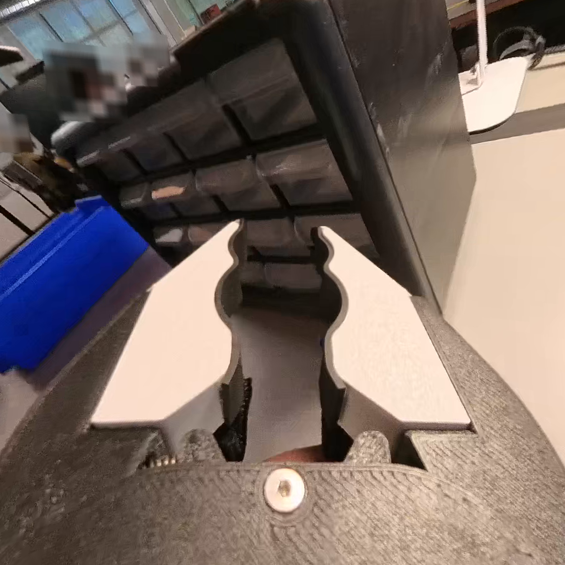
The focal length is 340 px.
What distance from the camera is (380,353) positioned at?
0.259 ft

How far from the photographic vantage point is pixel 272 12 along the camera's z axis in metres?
0.110

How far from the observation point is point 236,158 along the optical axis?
7.69 inches

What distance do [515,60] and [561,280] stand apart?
0.362 meters

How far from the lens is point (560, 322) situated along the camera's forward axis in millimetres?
200

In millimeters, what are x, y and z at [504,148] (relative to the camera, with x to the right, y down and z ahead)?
(218, -134, 320)

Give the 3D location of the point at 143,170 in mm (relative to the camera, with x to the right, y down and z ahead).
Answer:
(-109, -90, 259)

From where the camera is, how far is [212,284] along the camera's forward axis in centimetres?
9.8

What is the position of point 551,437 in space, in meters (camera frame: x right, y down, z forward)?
(0.132, 0.075, 0.170)

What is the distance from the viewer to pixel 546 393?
18.2 cm

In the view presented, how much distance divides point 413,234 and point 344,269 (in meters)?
0.094

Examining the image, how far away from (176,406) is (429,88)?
0.694 ft

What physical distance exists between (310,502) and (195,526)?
0.016 metres

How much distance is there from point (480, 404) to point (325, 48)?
0.395 ft

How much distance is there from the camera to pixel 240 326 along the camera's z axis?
0.338m

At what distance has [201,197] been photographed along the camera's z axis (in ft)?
0.811

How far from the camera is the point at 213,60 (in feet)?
0.448
